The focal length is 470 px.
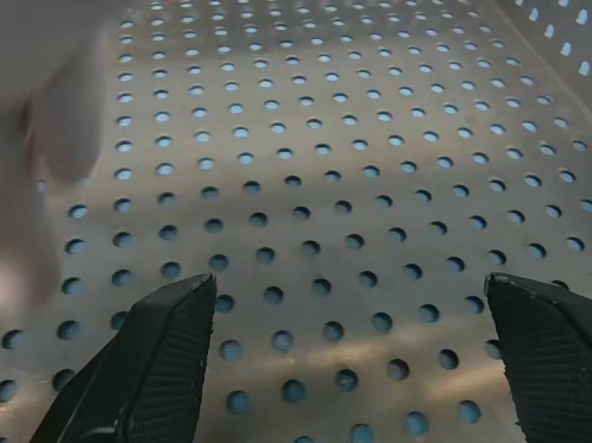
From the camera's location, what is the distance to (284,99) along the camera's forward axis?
0.211 metres

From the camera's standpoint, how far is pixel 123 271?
15.4cm

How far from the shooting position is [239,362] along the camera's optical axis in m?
0.134

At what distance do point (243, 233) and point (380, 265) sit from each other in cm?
4.9

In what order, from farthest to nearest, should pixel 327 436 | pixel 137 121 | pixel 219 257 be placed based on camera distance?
1. pixel 137 121
2. pixel 219 257
3. pixel 327 436

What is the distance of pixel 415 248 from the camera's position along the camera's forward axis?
0.164 metres

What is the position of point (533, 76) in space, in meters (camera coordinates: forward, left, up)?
(0.232, -0.118, 0.072)

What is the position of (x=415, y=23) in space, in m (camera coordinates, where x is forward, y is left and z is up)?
(0.255, -0.065, 0.107)

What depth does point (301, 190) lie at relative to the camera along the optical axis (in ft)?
0.583

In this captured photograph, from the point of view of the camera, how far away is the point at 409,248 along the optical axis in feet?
0.536

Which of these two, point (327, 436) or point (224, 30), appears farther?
point (224, 30)

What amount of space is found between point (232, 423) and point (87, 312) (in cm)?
5.7

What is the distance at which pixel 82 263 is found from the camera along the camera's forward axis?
15.3 centimetres

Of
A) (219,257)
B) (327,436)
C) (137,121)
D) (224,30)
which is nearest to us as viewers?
(327,436)

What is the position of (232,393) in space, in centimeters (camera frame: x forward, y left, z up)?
(12.9, 1.8, -4.8)

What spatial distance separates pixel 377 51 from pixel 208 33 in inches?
3.37

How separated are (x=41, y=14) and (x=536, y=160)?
0.187 meters

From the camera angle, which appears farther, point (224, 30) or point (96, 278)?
point (224, 30)

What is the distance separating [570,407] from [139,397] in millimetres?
64

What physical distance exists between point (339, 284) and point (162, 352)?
90 mm

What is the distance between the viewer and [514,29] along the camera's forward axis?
25.8 centimetres

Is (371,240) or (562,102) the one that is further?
(562,102)

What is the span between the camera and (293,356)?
13.6 centimetres
